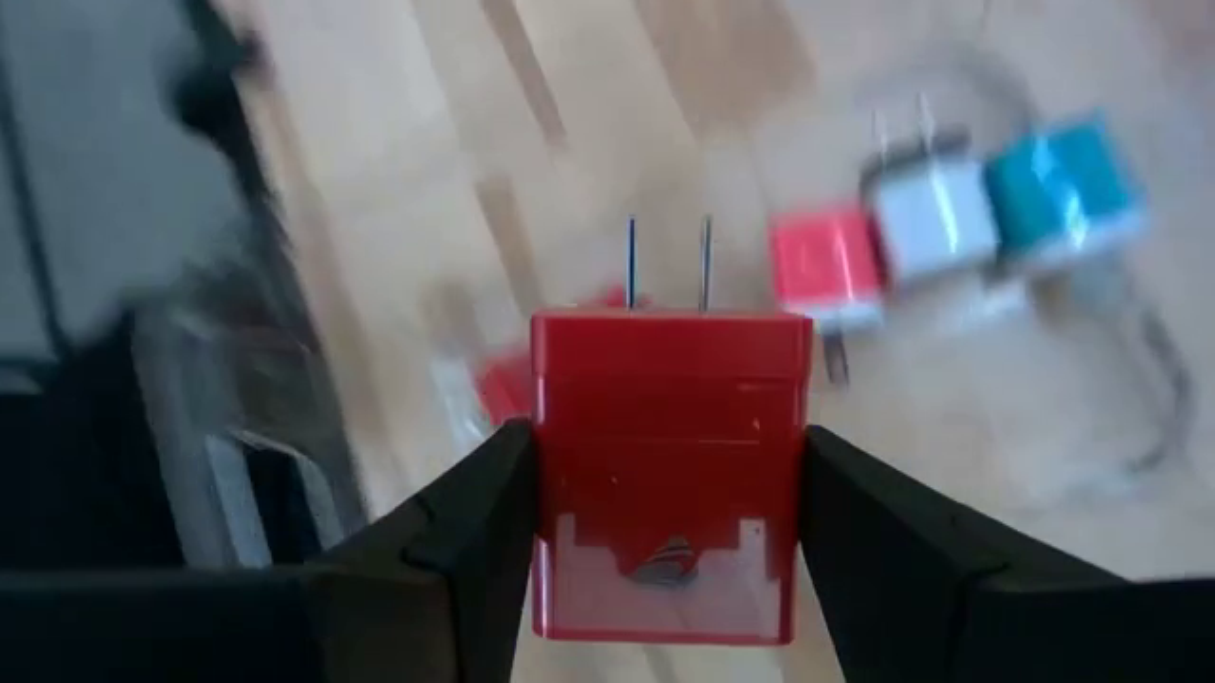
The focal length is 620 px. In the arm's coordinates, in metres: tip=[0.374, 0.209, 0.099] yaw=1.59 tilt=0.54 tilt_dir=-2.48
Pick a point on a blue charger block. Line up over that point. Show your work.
Blue charger block: pixel (1065, 196)
Spot straight below the gripper: (666, 449)
Offset right in the image ≈ 0.086 m
Offset up in the image ≈ 0.060 m
Image right, in the arm's axes = (cos(yaw), sin(yaw)) = (cos(1.59), sin(1.59)) = (-0.019, 1.000)
Image up, in the arm's axes = (-sin(yaw), cos(yaw)) = (-1.000, -0.019)
Move = offset right × image right + offset up × image up = 0.086 × (-0.019, 1.000) + 0.060 × (-1.000, -0.019) = (-0.062, 0.085) m
Goal = tip + move = (0.374, 0.209) + (-0.062, 0.085) = (0.312, 0.294) m
Length of the move = √((-0.062)² + 0.085²) = 0.105 m
Lined up before the move (within 0.02 m)? 0.105 ≥ 0.02, so no
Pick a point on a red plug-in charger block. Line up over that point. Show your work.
Red plug-in charger block: pixel (669, 416)
Spot straight below the gripper: (666, 449)
Offset right in the image ≈ 0.003 m
Offset up in the image ≈ 0.006 m
Image right, in the arm's axes = (cos(yaw), sin(yaw)) = (cos(1.59), sin(1.59)) = (-0.019, 1.000)
Image up, in the arm's axes = (-sin(yaw), cos(yaw)) = (-1.000, -0.019)
Move = offset right × image right + offset up × image up = 0.003 × (-0.019, 1.000) + 0.006 × (-1.000, -0.019) = (-0.006, 0.003) m
Goal = tip + move = (0.374, 0.209) + (-0.006, 0.003) = (0.368, 0.212) m
Length of the move = √((-0.006)² + 0.003²) = 0.007 m
Lined up before the move (within 0.02 m)? 0.007 < 0.02, so yes
